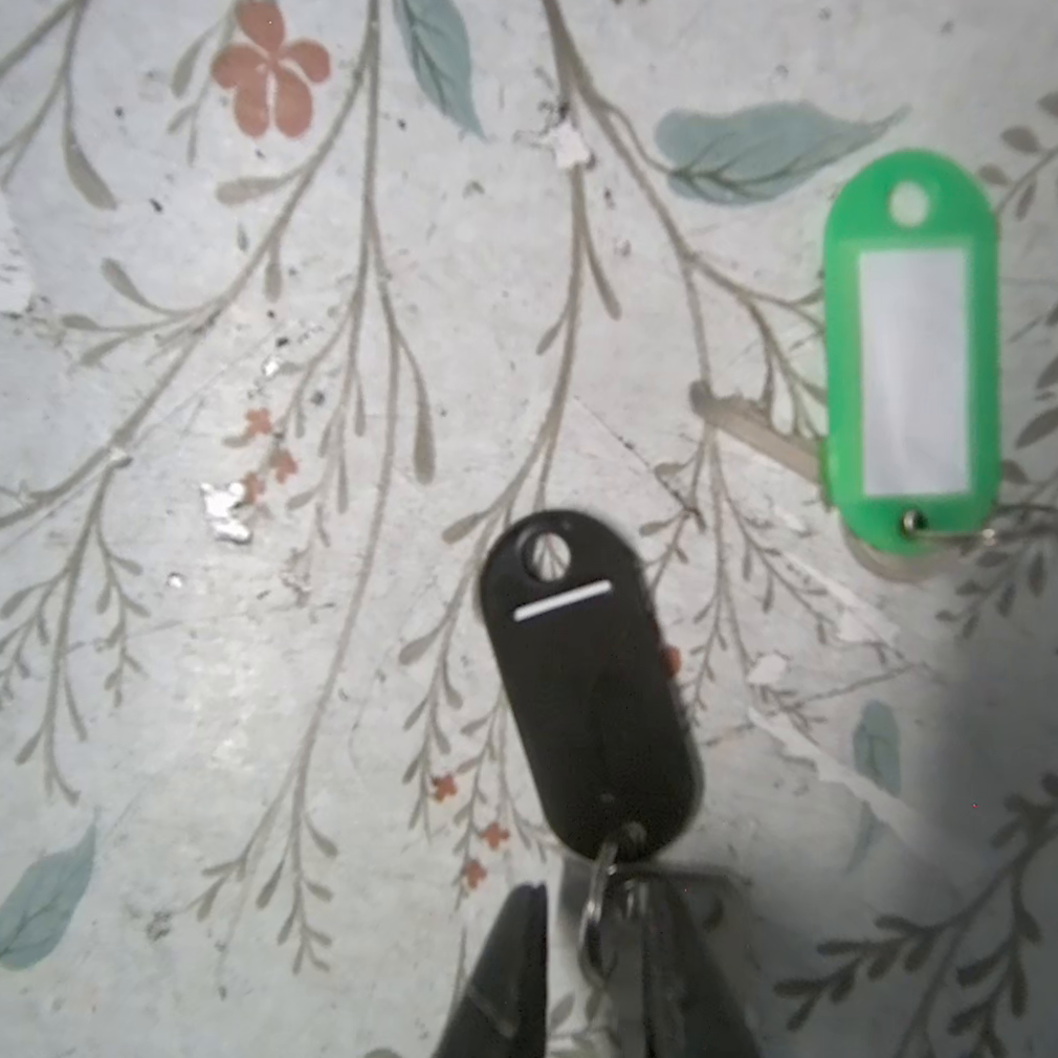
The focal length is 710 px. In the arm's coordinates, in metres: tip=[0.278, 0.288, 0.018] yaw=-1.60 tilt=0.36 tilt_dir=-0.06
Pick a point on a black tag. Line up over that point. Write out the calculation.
Black tag: at (586, 696)
Going straight down, the gripper lands at: (589, 885)
Offset right in the picture ≈ -0.001 m
Offset up in the picture ≈ 0.027 m
Picture right, in the arm's axes = (cos(yaw), sin(yaw)) = (cos(-1.60), sin(-1.60)) = (-0.029, -1.000)
Picture up, in the arm's axes = (-sin(yaw), cos(yaw)) = (1.000, -0.029)
Move = offset right × picture right + offset up × picture up = -0.001 × (-0.029, -1.000) + 0.027 × (1.000, -0.029) = (0.027, 0.000) m
Goal = tip + move = (0.278, 0.288) + (0.027, 0.000) = (0.305, 0.288) m
Length of the move = √(0.027² + 0.000²) = 0.027 m
Lined up already (within 0.02 m)? 0.027 ≥ 0.02, so no
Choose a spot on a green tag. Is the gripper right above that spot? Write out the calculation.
Green tag: at (913, 356)
Going straight down, the gripper lands at: (589, 885)
Offset right in the picture ≈ 0.042 m
Offset up in the picture ≈ 0.071 m
Picture right, in the arm's axes = (cos(yaw), sin(yaw)) = (cos(-1.60), sin(-1.60)) = (-0.029, -1.000)
Picture up, in the arm's axes = (-sin(yaw), cos(yaw)) = (1.000, -0.029)
Move = offset right × picture right + offset up × picture up = 0.042 × (-0.029, -1.000) + 0.071 × (1.000, -0.029) = (0.070, -0.044) m
Goal = tip + move = (0.278, 0.288) + (0.070, -0.044) = (0.348, 0.244) m
Length of the move = √(0.070² + (-0.044)²) = 0.083 m
Lined up (within 0.02 m)? 0.083 ≥ 0.02, so no
